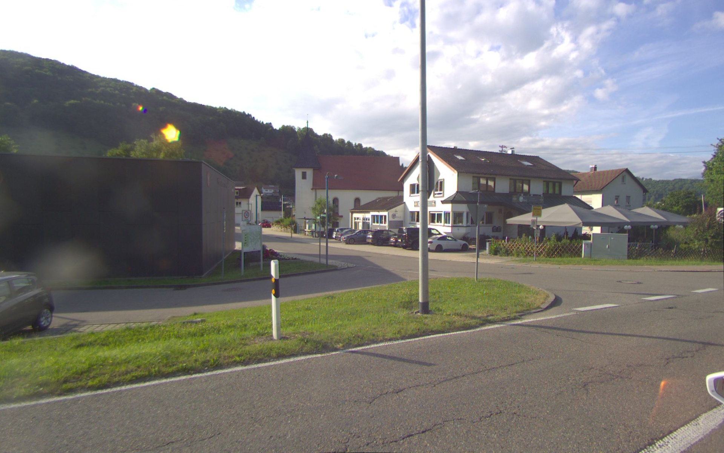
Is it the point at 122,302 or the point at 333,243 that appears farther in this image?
the point at 333,243

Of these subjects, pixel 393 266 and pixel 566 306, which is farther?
pixel 393 266

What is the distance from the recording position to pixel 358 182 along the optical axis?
67700mm

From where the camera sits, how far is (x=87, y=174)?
58.0 ft

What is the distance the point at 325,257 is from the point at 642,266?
55.8 ft

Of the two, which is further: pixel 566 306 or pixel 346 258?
pixel 346 258

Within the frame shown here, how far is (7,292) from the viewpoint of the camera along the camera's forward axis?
334 inches

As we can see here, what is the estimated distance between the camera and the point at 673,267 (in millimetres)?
17489

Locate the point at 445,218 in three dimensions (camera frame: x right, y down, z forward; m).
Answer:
(7.71, -0.95, 35.59)

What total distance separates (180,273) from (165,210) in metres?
3.13

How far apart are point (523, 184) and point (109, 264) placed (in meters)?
38.1

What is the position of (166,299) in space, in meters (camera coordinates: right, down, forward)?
(-6.75, 2.30, 12.64)

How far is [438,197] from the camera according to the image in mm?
37808

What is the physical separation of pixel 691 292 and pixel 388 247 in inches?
963

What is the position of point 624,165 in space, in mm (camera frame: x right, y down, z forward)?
(33758, -7958, 48330)

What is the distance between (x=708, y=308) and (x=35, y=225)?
80.4ft

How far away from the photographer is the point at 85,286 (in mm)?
15166

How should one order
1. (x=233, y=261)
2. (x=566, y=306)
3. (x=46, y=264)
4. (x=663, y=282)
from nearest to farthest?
(x=566, y=306) < (x=663, y=282) < (x=46, y=264) < (x=233, y=261)

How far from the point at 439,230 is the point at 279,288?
25993 millimetres

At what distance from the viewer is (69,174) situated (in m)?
17.5

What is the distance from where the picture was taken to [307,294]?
1176 centimetres

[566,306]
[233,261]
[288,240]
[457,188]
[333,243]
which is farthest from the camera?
[288,240]

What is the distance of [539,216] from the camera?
26.9 m
